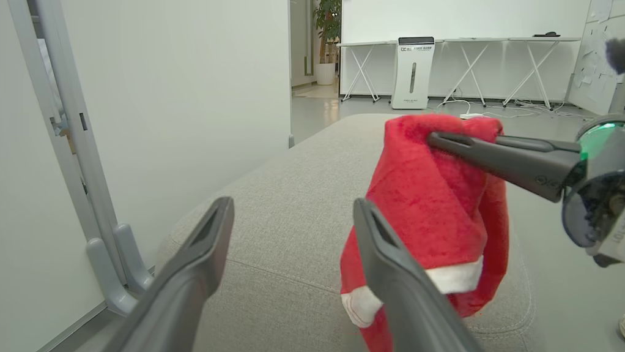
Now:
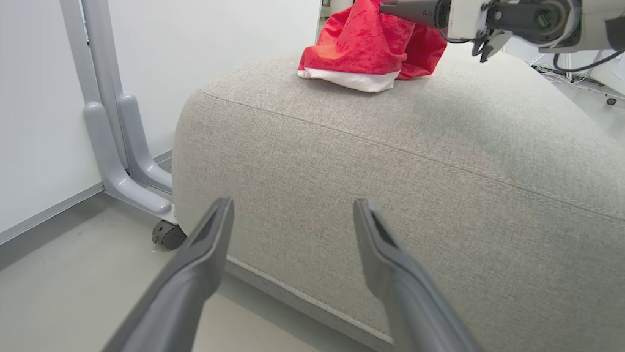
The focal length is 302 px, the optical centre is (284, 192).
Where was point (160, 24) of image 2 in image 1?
[144, 162]
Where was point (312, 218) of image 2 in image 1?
[256, 343]
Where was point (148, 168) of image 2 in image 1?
[144, 281]
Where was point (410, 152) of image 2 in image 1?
[316, 288]
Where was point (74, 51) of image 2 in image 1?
[75, 204]
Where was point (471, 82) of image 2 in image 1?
hidden
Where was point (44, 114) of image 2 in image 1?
[54, 258]
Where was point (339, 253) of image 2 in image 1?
out of view
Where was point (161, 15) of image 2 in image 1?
[145, 155]
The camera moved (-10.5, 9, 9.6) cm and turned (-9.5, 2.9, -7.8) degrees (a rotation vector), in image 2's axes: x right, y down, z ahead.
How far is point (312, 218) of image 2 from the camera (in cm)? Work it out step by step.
Same point in image 1: (256, 343)
Lens distortion: small
Without the rotation = (256, 343) rotated by (9.5, -2.9, 7.8) degrees = (227, 280)
Parallax in x = 227 − 312 = -85 px
Pixels from centre = 227 − 284 = -57 px
Depth = (focal length × move right − pixels from centre × move ahead) / parallax = (302 × (-10.5) − (-57) × 9.6) / (-85) = (-3171 − (-547.2)) / (-85) = -2623.8 / (-85) = 30.9 cm
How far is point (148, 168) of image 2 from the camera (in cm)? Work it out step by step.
Same point in image 1: (144, 281)
Lens distortion: small
Without the rotation = (144, 281) rotated by (9.5, -2.9, 7.8) degrees = (122, 210)
Parallax in y = 210 − 168 = 42 px
Pixels from centre = 210 − 192 = 18 px
Depth = (focal length × move down − pixels from centre × move ahead) / parallax = (302 × 9 − 18 × 9.6) / 42 = (2718 − 172.8) / 42 = 2545.2 / 42 = 60.6 cm
